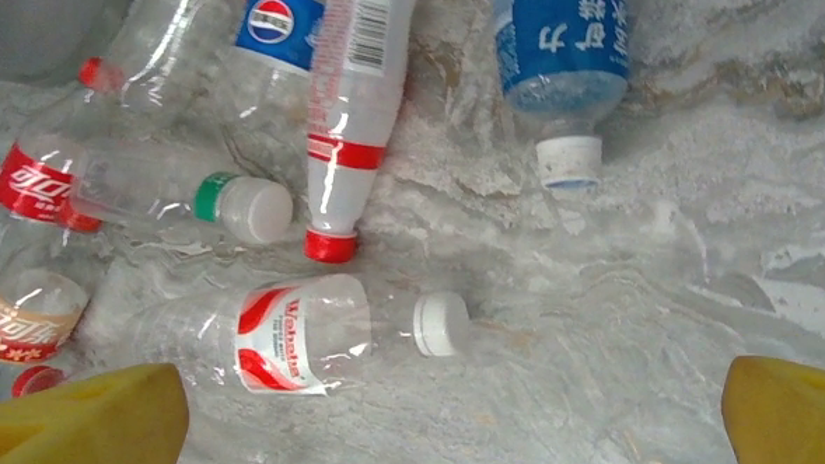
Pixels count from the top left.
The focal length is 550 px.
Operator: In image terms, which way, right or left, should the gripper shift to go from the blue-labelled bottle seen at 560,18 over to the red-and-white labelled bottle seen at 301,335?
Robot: Left.
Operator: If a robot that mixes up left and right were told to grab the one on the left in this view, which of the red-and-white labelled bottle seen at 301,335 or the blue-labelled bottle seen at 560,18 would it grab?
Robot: The blue-labelled bottle.
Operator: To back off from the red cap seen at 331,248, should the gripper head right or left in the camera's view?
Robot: Right.
